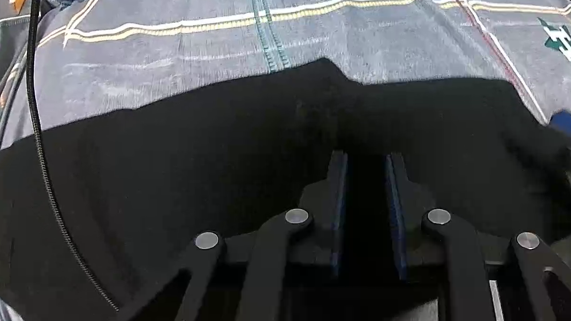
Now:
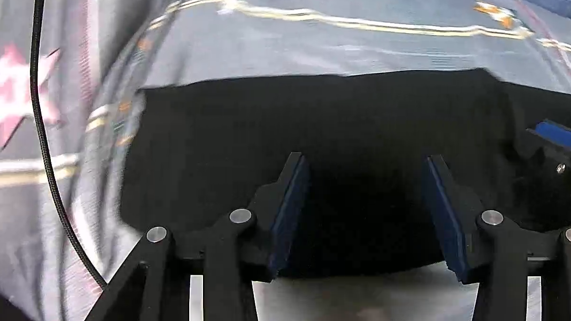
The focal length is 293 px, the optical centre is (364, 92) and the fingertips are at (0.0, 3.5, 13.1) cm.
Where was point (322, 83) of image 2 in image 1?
[109, 124]
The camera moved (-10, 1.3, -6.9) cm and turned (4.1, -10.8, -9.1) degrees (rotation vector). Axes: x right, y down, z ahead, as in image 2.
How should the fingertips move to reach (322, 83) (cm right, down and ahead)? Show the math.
In image 1: (109, 124)
Lens distortion: too large to triangulate
Depth ≈ 21.6 cm
Right of the camera = (x - centre x) · depth / focal length = (322 - 364) · 21.6 / 293 = -3.1 cm
Down from the camera = (y - centre y) · depth / focal length = (83 - 92) · 21.6 / 293 = -0.7 cm
From the fingertips = (right, down, depth) - fingertips = (-3.1, -0.7, 21.6) - (0.0, 3.5, 13.1) = (-3.1, -4.2, 8.5) cm
Between the fingers? no
